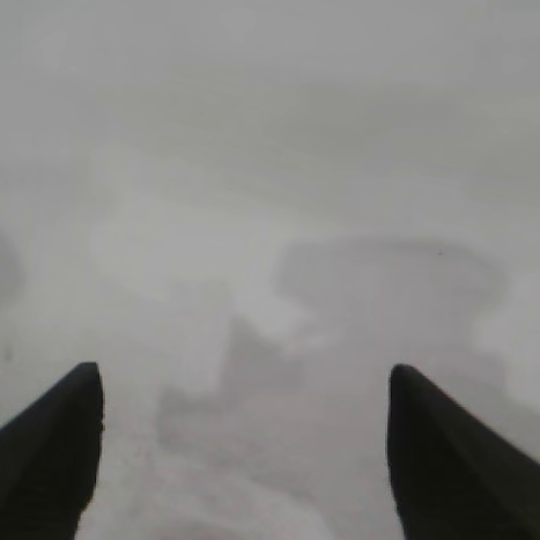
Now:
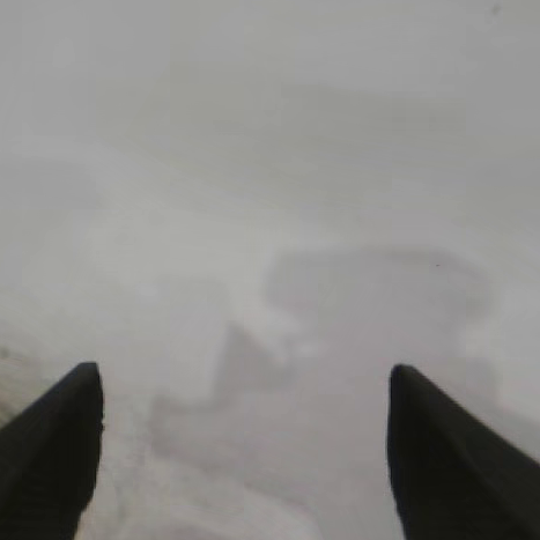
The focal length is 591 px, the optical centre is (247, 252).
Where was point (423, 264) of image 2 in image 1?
[426, 255]
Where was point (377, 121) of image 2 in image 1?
[376, 113]
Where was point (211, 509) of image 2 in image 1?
[217, 506]
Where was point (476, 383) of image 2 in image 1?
[482, 374]
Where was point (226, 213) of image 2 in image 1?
[225, 209]
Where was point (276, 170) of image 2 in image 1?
[276, 164]
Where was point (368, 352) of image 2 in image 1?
[372, 345]
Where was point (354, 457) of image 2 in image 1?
[360, 451]
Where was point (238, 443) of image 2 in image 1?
[244, 440]
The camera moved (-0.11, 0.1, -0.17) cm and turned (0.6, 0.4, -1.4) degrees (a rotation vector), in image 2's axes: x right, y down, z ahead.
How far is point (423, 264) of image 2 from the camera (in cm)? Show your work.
Match in image 1: (426, 255)
Lens distortion: small
With the camera's turn undone = (426, 255) rotated by (-0.6, -0.4, 1.4) degrees = (421, 265)
Disparity in x = 421 − 423 = -2 px, too small to triangulate
Estimated depth ≈ 23.2 cm
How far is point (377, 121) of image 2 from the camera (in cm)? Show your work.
Match in image 1: (376, 113)
Lens distortion: small
With the camera's turn undone = (376, 113) rotated by (-0.6, -0.4, 1.4) degrees = (375, 123)
Disparity in x = 375 − 377 = -2 px, too small to triangulate
Estimated depth ≈ 24.7 cm
